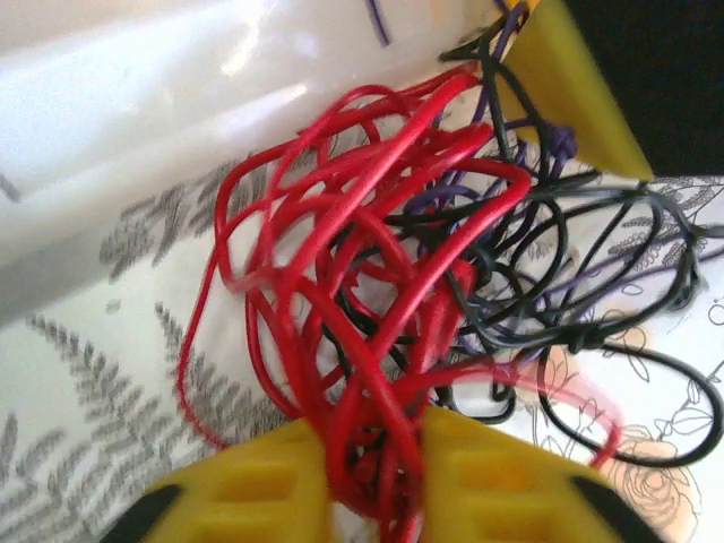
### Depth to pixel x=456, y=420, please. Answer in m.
It's 0.083 m away.

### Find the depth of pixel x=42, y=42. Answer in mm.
Around 120 mm.

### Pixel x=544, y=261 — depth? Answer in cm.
Its depth is about 12.1 cm.

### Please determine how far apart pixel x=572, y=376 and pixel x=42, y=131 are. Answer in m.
I get 0.152 m.

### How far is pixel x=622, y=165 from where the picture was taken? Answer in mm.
Somewhere near 74 mm.

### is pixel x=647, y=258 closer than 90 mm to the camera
No

